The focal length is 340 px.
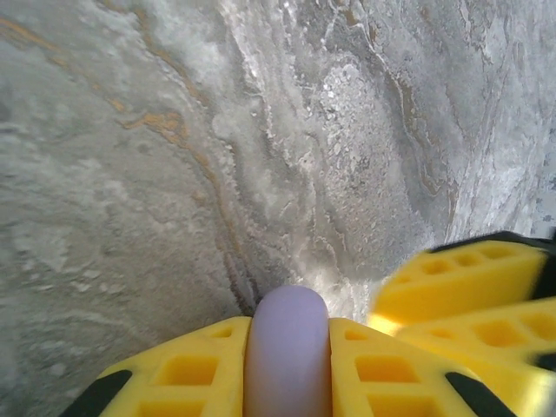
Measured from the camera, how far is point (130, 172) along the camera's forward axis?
72mm

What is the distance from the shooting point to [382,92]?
0.458 feet

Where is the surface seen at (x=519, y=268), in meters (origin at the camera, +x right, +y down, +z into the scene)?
(0.084, 0.021, 0.120)

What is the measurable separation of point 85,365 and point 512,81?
0.356 meters

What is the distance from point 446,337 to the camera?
0.317 feet

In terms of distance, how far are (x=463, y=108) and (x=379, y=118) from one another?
0.107 meters

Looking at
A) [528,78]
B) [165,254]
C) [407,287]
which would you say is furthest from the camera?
[528,78]

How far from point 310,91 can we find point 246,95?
0.027 metres

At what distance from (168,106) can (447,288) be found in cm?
10.9

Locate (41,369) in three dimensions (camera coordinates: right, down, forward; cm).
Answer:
(-4.7, 3.1, 6.5)

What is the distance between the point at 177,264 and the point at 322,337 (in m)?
0.039

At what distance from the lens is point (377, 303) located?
0.407 ft

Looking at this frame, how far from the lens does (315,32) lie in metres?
0.105

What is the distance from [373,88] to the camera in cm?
13.5

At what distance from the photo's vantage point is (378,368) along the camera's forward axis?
0.070 metres

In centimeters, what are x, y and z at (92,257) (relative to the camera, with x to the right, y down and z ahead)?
(-3.9, 1.0, 6.9)

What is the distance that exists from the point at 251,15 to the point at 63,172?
59 mm

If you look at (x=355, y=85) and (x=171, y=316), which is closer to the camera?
(x=171, y=316)

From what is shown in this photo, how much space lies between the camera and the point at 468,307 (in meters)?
0.124

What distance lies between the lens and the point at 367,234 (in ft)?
0.492

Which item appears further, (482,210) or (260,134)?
(482,210)

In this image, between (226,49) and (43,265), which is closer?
(43,265)

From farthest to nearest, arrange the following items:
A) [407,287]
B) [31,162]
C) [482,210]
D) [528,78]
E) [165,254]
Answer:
[528,78] → [482,210] → [407,287] → [165,254] → [31,162]
